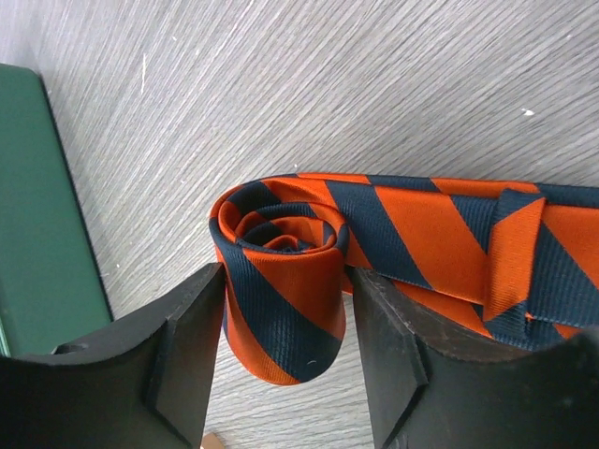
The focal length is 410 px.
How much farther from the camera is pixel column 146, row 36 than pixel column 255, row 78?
5.8 cm

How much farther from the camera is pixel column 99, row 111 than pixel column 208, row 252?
6.9 cm

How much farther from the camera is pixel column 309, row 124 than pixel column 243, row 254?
5.0 cm

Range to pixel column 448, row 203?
13.6 cm

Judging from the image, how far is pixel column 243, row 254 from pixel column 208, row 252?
12.2 cm

